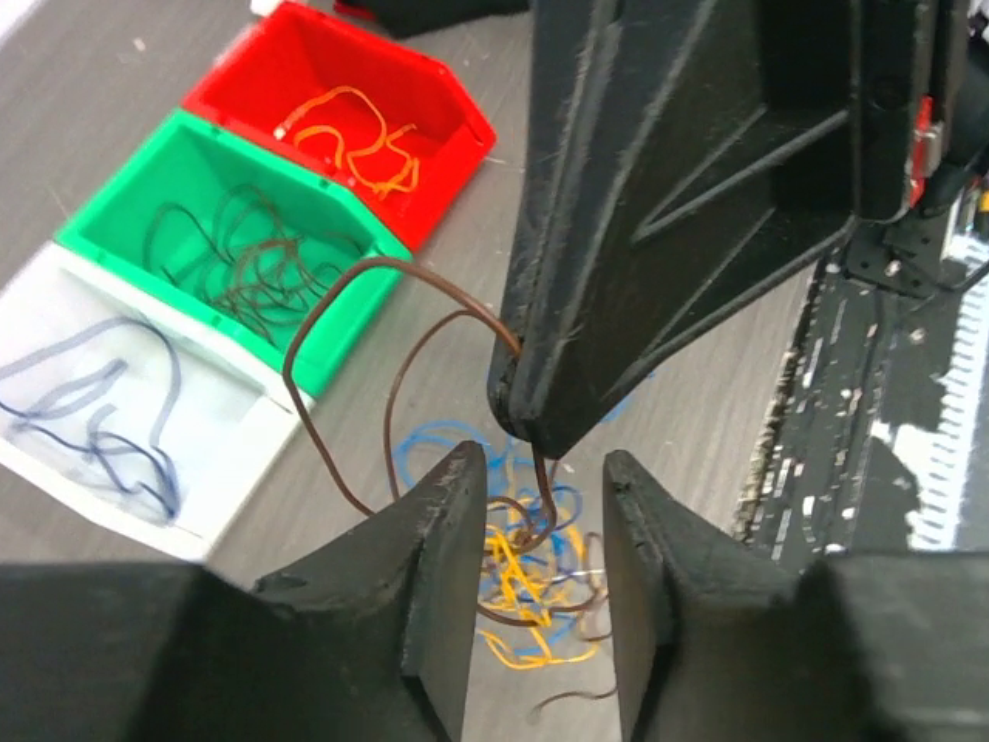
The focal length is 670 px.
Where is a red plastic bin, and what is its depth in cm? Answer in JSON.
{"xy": [308, 57], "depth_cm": 52.2}
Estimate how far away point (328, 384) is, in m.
0.469
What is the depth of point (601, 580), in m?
0.429
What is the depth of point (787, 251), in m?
0.131
